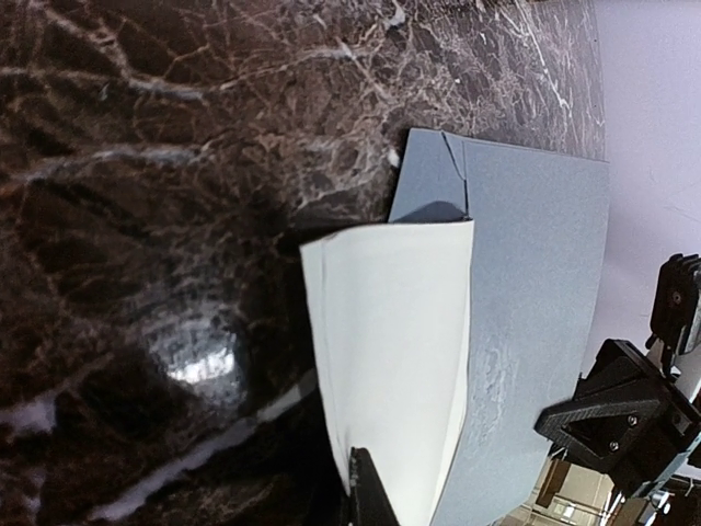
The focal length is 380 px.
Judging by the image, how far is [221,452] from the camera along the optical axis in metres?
0.067

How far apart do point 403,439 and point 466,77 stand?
125mm

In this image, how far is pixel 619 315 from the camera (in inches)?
23.47

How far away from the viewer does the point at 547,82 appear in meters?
0.197

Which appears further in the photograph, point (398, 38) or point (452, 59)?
point (452, 59)

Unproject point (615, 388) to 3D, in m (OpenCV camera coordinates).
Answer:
(0.160, 0.072, 0.171)

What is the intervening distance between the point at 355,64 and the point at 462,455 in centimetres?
15.3

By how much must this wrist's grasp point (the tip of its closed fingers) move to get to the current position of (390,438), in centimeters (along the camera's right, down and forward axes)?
(1.3, 0.0, 1.6)

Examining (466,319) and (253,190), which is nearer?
(253,190)

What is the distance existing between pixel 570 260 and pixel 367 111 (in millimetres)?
112

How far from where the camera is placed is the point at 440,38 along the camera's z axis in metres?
0.101

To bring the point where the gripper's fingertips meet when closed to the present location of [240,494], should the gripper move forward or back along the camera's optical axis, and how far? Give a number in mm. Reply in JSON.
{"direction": "back", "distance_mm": 21}

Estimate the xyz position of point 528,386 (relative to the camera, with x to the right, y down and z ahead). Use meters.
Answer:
(0.087, 0.057, 0.155)

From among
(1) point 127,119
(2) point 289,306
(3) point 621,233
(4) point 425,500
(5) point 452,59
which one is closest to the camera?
(1) point 127,119

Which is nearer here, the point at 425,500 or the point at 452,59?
the point at 452,59

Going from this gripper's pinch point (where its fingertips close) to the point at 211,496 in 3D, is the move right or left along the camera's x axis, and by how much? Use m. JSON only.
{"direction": "left", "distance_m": 0.030}

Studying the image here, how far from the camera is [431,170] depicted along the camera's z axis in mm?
102

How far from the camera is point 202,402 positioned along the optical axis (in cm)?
6.3

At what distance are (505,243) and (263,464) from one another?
0.343 ft

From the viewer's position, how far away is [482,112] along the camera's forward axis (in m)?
0.127

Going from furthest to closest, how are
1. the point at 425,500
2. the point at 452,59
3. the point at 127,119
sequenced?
1. the point at 425,500
2. the point at 452,59
3. the point at 127,119

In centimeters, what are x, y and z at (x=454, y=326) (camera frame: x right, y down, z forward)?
(3.7, 2.0, 11.9)

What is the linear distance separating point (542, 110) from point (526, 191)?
10.9cm

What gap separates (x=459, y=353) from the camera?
12.5 cm

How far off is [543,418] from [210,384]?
179 mm

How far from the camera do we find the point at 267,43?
60mm

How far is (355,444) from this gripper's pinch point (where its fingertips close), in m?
0.006
